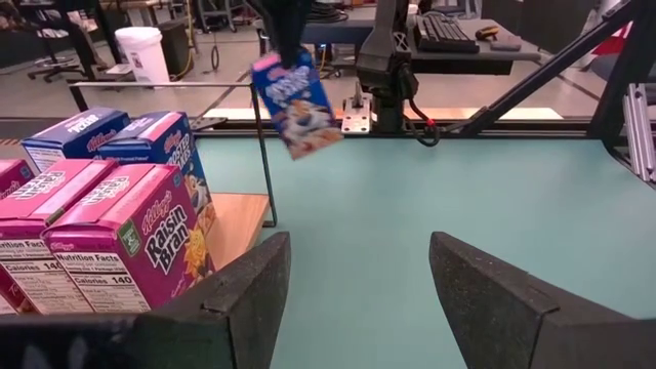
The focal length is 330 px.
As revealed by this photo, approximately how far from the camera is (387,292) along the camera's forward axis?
12.89 inches

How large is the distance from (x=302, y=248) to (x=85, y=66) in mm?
4482

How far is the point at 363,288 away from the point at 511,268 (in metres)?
0.27

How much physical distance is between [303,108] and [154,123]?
0.16 m

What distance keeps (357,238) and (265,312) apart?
1.052 feet

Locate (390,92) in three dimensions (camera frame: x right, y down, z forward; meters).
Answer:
(0.098, -0.159, 0.551)

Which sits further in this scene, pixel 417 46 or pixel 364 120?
pixel 417 46

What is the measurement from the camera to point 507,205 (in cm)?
43.4

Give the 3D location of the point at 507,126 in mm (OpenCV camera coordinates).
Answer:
(324, -113, 605)

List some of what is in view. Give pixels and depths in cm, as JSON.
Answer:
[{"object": "held box", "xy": [295, 100], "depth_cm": 38.0}]

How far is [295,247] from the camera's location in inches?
15.21

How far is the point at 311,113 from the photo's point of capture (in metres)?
0.39

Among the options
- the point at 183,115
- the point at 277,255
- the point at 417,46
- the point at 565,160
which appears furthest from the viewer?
the point at 417,46

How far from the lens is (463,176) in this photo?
19.35 inches

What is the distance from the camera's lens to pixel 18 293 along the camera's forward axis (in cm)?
21.8

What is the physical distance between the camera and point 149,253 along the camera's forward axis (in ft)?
0.63

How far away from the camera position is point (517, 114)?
25.78 inches

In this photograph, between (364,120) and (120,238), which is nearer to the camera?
(120,238)
